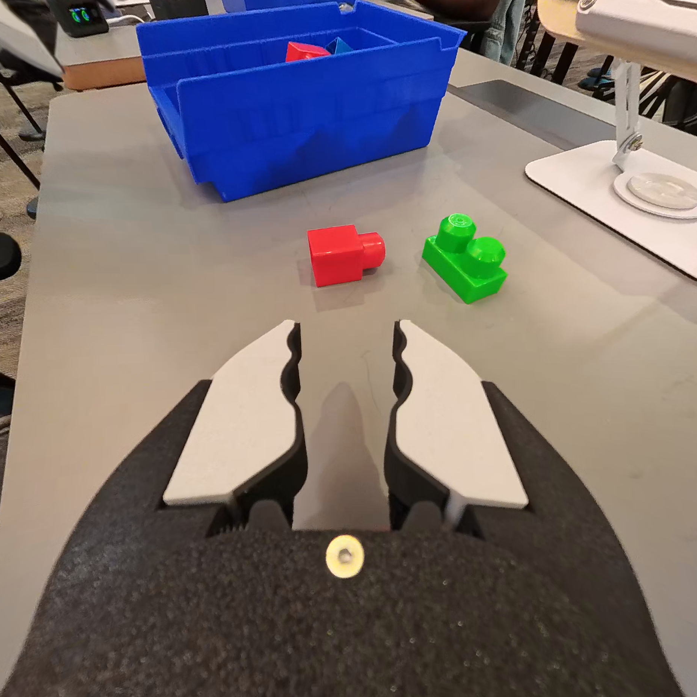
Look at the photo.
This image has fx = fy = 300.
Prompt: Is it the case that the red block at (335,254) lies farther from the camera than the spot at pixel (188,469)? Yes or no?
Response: yes

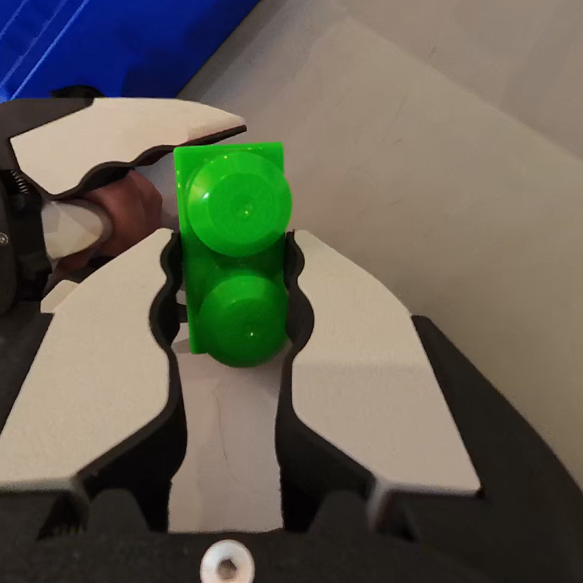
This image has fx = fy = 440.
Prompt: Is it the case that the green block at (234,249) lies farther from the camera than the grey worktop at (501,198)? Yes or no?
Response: no

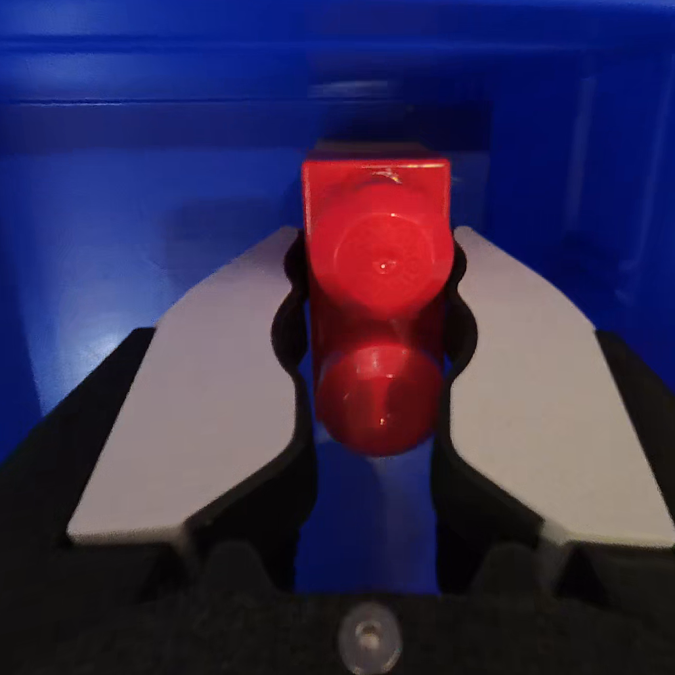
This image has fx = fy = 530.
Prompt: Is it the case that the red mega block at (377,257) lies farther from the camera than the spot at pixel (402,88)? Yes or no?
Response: no

